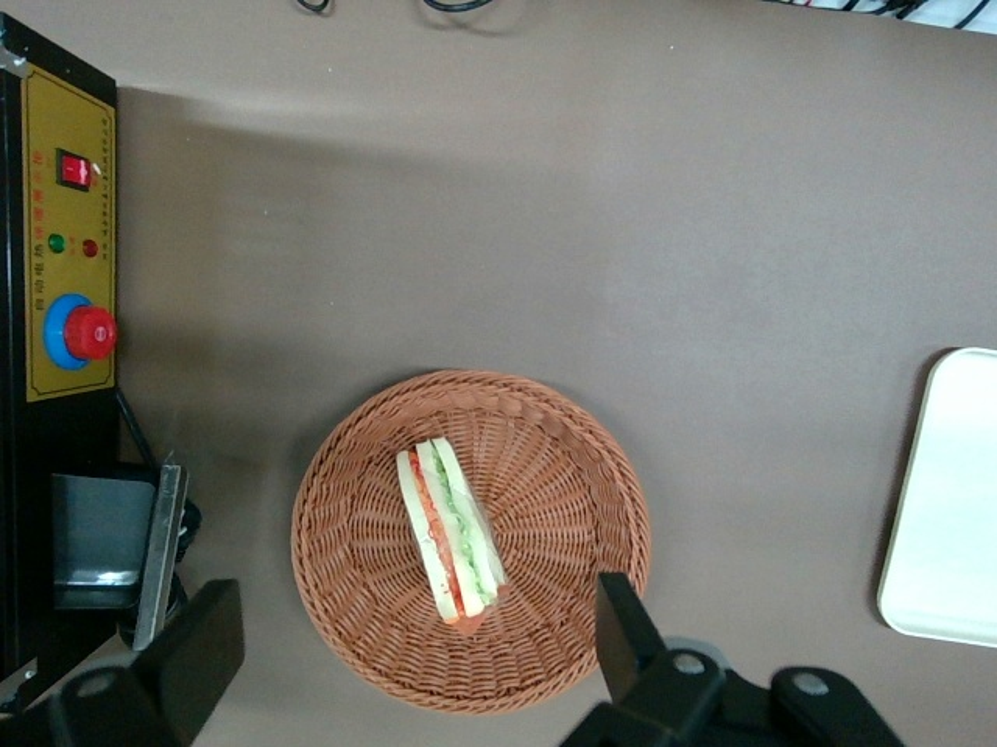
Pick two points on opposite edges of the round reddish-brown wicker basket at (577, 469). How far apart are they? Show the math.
True size ≈ 29.2 cm
Edges: (377, 687), (559, 393)
Apparent size = √((559 - 377)² + (687 - 393)²) = 346 px
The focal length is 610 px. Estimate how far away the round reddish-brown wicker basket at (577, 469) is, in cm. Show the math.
Distance from the camera = focal length · true size / apparent size = 610 · 29.2 / 346 = 51.5 cm
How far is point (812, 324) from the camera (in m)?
0.53
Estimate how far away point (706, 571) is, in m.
0.55
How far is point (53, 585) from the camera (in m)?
0.46
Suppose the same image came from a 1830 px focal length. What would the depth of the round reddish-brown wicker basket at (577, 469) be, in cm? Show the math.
Distance from the camera = focal length · true size / apparent size = 1830 · 29.2 / 346 = 154.4 cm
